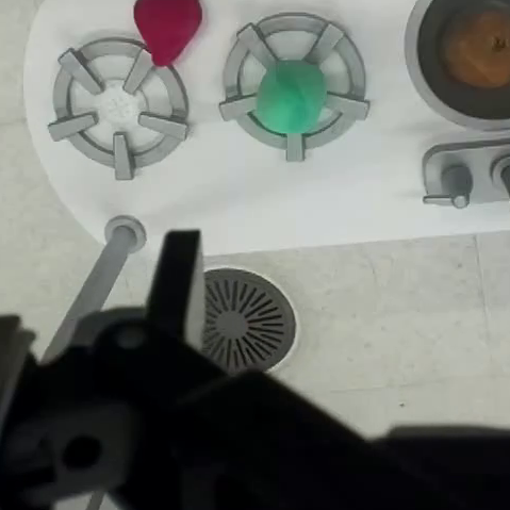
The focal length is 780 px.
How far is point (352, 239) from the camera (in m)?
0.78
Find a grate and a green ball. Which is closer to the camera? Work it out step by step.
Grate: at (248, 312), depth ≈ 136.2 cm
Green ball: at (291, 97), depth ≈ 64.6 cm
Depths: 64.6 < 136.2
Closer to the camera: green ball
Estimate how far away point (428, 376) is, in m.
1.39
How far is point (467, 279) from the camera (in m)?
1.30
